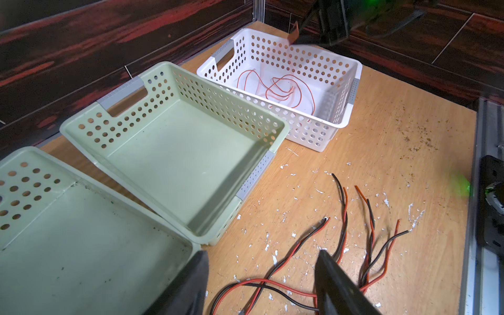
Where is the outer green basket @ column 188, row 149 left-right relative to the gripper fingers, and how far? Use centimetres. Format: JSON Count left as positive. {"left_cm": 13.8}
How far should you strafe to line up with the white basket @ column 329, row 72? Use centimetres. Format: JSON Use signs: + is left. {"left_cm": -17.3}
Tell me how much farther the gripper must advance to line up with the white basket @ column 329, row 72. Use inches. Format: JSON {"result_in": 15.9}
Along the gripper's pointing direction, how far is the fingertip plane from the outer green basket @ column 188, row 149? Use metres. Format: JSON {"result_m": 0.260}
